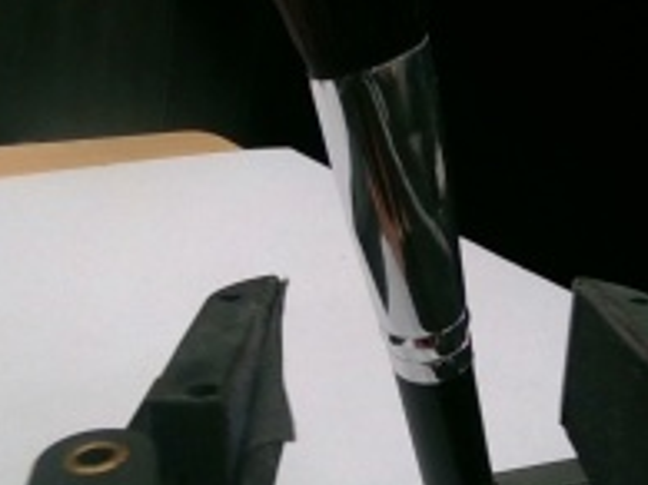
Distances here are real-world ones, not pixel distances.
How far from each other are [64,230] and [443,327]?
0.368m

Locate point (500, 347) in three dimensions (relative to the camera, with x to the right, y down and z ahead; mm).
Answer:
(105, 62, 420)

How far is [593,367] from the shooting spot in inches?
3.65

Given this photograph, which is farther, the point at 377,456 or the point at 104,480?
the point at 377,456

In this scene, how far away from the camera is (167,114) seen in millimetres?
1534

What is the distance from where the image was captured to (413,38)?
8.0cm

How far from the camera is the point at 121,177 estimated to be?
20.32 inches

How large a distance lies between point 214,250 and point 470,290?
0.172 meters

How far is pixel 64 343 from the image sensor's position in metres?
0.329

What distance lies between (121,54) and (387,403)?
2210 millimetres

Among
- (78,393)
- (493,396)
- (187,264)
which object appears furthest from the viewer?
(187,264)

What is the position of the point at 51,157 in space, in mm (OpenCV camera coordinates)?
(-204, -63, 560)

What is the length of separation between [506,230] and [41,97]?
1460 mm

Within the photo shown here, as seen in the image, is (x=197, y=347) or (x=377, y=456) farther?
(x=377, y=456)

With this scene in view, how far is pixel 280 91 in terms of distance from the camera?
156.5 centimetres

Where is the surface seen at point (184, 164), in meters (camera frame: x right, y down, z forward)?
(-0.107, -0.059, 0.573)

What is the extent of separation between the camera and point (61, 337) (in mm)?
331

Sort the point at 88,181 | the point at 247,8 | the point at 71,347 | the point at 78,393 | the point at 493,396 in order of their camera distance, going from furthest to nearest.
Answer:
the point at 247,8, the point at 88,181, the point at 493,396, the point at 71,347, the point at 78,393

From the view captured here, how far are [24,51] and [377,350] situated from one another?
1.906 meters

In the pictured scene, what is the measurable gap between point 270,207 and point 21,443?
292 millimetres

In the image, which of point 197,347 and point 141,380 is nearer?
point 197,347

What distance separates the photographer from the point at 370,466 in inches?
11.78

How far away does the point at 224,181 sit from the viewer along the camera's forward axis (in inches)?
22.01
